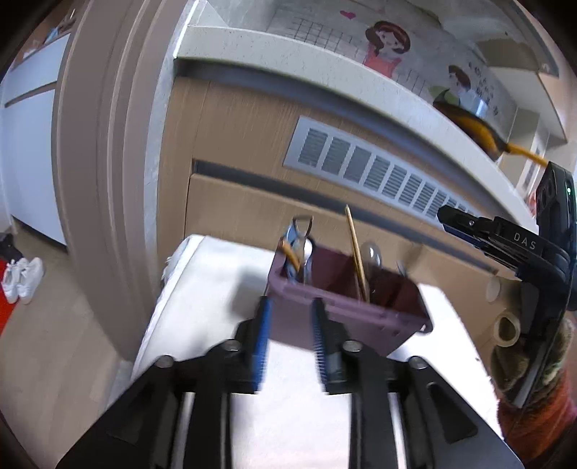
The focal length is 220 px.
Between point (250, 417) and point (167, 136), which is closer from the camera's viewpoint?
point (250, 417)

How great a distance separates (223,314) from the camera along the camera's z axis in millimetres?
248

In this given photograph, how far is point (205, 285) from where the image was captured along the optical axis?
0.888ft

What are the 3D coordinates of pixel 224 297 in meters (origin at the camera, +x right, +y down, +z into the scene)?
(-0.083, 0.068, 0.269)

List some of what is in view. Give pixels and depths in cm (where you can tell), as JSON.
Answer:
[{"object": "thin wooden chopstick", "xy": [355, 253]}, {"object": "white table", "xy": [224, 274], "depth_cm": 30.0}, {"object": "dark purple plastic utensil box", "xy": [346, 307], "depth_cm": 18.7}]

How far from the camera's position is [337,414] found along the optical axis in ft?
0.604

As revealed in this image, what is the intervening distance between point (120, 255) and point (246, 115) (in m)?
0.272

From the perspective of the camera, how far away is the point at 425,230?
387 millimetres

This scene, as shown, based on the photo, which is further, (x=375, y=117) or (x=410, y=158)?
(x=410, y=158)

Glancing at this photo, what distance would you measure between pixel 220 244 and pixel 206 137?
0.560ft

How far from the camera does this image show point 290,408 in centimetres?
18.0

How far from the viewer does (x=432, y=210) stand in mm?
360

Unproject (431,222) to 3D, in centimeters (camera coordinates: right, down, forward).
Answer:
(28.1, -4.3, 37.5)

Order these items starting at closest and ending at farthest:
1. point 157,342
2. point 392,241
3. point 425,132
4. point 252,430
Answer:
1. point 252,430
2. point 157,342
3. point 425,132
4. point 392,241

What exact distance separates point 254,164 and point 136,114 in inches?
7.36

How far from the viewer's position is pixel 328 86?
232 mm

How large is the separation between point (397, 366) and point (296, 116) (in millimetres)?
308

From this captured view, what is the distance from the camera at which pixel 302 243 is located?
0.757 feet
